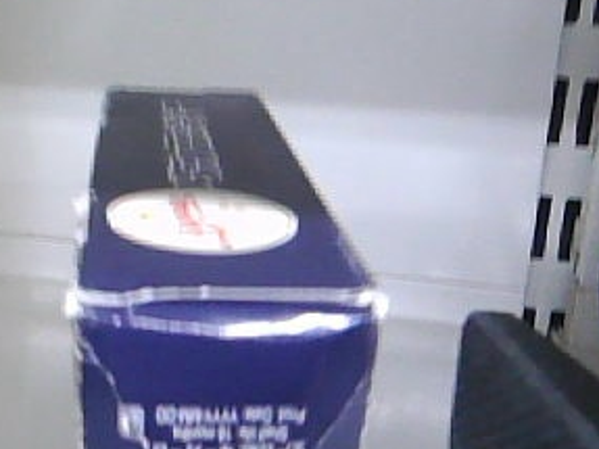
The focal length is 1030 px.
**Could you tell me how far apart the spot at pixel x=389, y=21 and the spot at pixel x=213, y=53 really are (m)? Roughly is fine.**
0.07 m

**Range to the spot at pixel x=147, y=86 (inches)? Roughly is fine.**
17 in

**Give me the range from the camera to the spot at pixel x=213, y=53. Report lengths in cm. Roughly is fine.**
43 cm

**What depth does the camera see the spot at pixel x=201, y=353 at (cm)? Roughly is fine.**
14 cm

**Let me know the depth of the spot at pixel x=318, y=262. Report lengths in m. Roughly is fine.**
0.16 m

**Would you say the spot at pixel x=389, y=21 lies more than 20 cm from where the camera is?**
Yep

